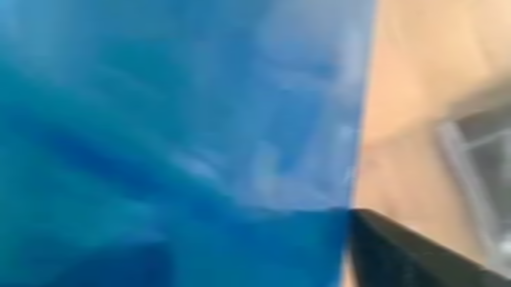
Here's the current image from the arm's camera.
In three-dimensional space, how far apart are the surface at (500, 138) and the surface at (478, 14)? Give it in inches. 2.9 inches
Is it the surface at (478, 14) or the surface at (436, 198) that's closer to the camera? the surface at (436, 198)
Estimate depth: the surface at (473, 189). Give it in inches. 9.5 inches
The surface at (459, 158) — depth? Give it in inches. 9.6 inches
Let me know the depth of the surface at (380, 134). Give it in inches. 9.0 inches
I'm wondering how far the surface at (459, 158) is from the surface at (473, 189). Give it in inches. 0.7 inches
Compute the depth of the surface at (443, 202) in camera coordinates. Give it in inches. 9.2 inches
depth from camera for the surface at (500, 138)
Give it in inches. 10.1 inches
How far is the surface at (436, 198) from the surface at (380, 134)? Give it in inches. 1.6 inches
